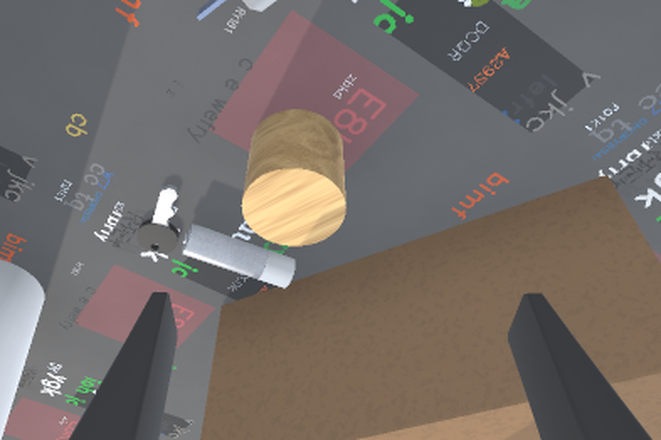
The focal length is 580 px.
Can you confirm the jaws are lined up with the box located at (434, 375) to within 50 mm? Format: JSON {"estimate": false}
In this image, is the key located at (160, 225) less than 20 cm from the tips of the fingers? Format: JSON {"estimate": true}
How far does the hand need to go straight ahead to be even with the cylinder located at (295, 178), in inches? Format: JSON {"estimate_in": 3.0}
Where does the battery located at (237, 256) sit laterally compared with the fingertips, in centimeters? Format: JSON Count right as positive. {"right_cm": -3.4}
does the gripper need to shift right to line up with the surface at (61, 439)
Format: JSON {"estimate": false}
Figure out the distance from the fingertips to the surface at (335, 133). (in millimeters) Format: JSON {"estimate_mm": 111}
